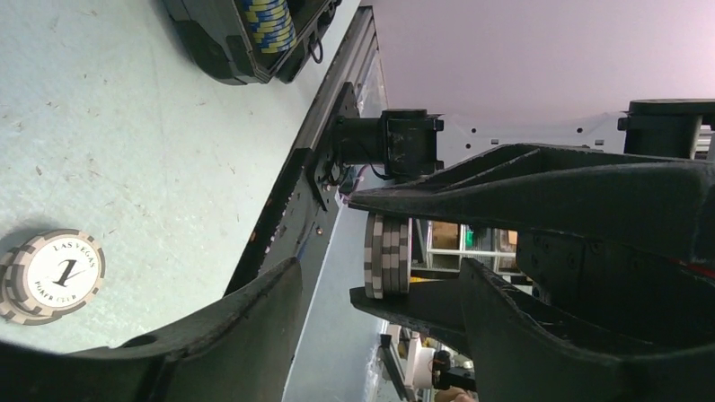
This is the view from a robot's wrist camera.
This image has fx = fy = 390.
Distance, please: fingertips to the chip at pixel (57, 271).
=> Something like 14.8 centimeters.
